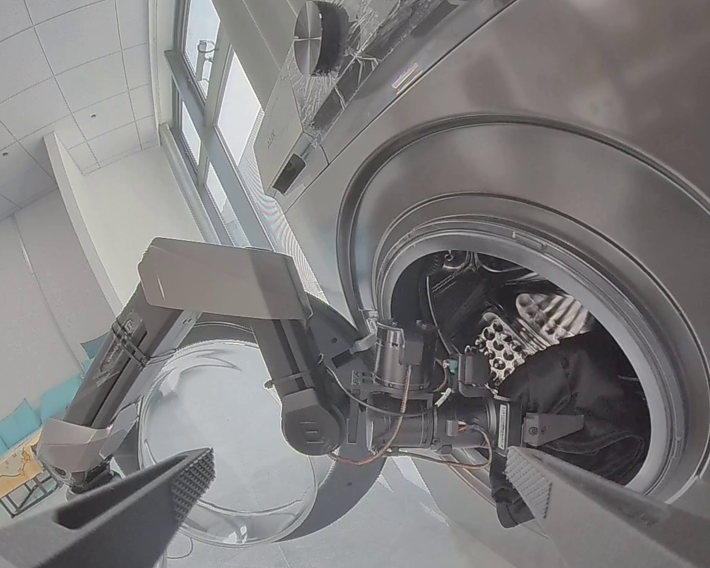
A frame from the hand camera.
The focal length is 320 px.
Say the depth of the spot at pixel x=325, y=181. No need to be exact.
32cm.

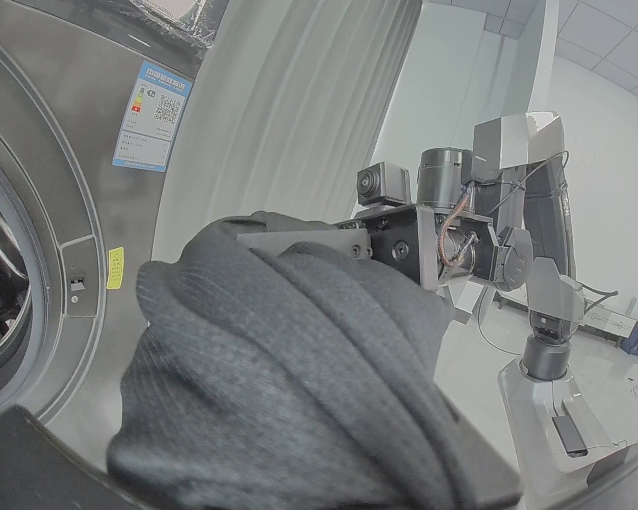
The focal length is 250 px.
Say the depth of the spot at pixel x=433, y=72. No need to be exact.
189cm.

